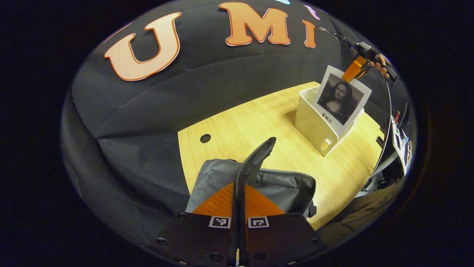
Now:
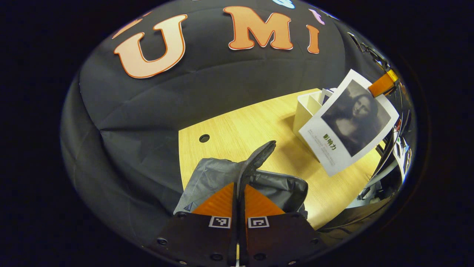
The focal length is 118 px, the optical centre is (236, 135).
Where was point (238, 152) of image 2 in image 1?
[241, 151]
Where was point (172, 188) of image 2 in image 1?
[177, 191]
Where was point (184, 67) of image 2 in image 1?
[179, 66]
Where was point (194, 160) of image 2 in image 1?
[197, 162]
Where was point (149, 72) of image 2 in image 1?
[142, 73]
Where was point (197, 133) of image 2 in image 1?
[197, 133]
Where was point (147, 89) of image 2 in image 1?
[141, 92]
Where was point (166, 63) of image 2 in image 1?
[159, 63]
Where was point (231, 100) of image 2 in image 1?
[230, 98]
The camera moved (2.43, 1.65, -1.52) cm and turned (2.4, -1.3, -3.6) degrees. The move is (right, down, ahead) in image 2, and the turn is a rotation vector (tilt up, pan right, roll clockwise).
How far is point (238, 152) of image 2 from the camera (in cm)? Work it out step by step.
Match in image 1: (241, 151)
Lens distortion: small
Corrected for the turn = (241, 151) rotated by (-2.4, 1.3, 3.6) degrees = (243, 156)
Disparity in x = 243 - 238 = 5 px, too small to triangulate
Estimated depth ~ 53.0 cm
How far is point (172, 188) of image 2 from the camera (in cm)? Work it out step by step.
Match in image 1: (177, 191)
Lens distortion: too large to triangulate
Estimated depth ~ 59.5 cm
